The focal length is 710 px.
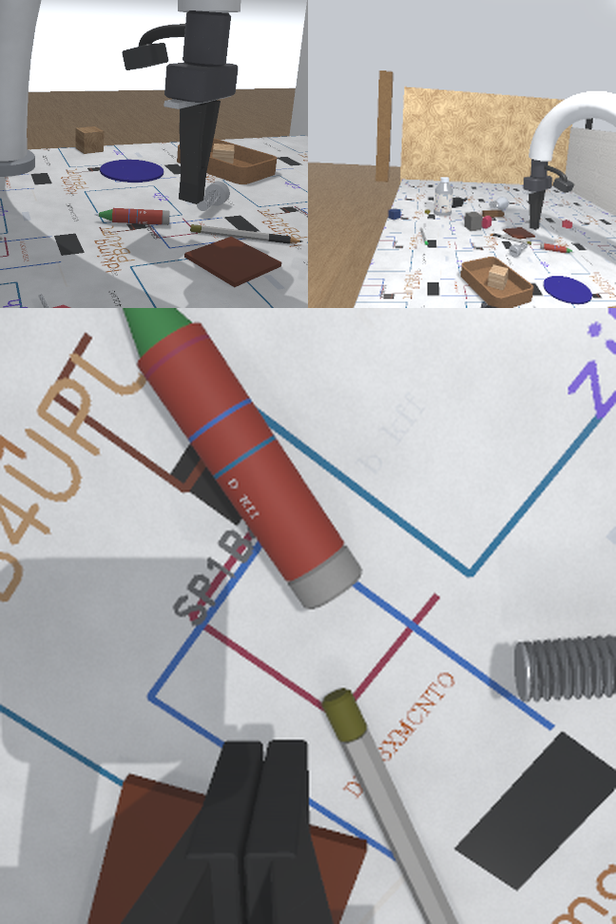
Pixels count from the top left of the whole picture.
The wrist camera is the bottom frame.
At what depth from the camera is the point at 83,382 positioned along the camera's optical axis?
0.587 ft

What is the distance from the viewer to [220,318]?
0.173 m

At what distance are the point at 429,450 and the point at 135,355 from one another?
75 millimetres

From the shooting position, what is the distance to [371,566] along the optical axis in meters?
0.187

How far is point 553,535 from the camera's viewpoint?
0.594 ft

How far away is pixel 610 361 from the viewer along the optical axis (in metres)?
0.168

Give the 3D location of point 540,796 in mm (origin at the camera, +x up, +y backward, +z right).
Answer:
(-52, -203, 67)

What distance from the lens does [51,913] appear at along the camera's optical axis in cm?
22.5

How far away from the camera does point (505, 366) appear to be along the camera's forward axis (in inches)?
6.72

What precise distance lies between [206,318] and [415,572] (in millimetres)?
80

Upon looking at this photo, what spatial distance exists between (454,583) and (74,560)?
100mm

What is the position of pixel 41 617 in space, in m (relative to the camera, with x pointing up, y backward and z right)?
(-0.001, -0.197, -0.071)

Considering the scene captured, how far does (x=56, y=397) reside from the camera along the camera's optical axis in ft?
0.592

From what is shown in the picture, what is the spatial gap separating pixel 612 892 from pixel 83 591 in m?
0.178
